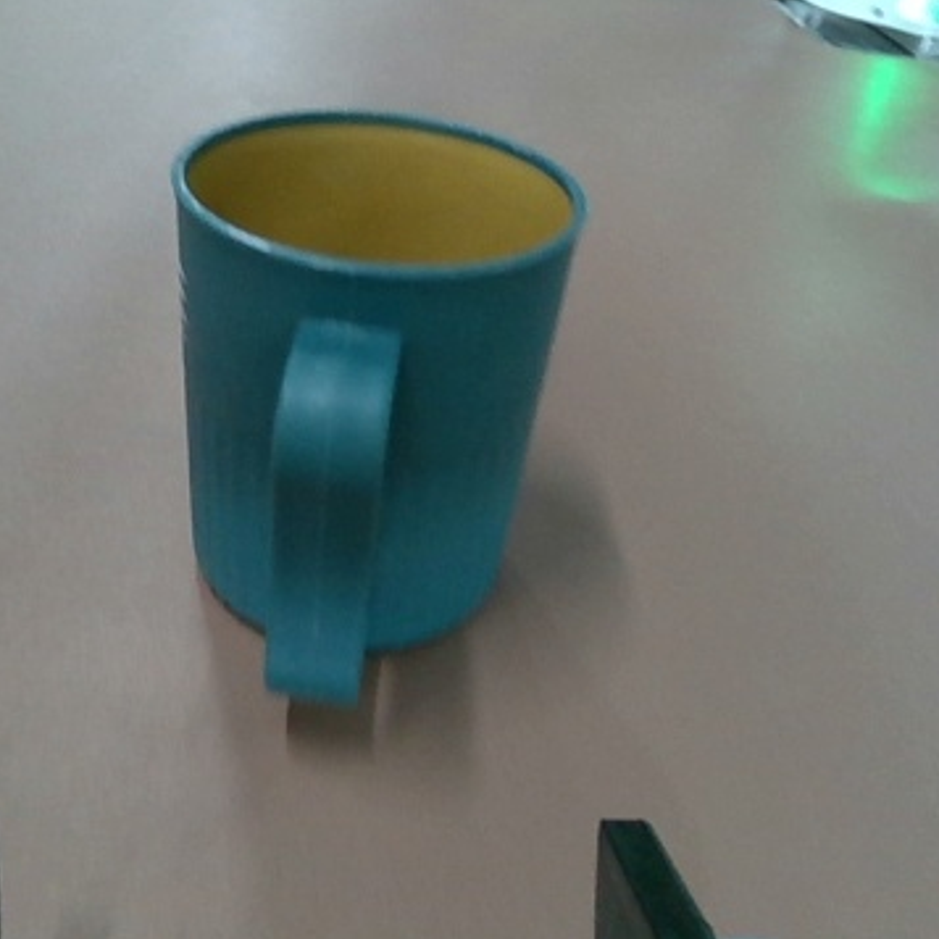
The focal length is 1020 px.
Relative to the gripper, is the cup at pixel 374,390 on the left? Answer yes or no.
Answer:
No
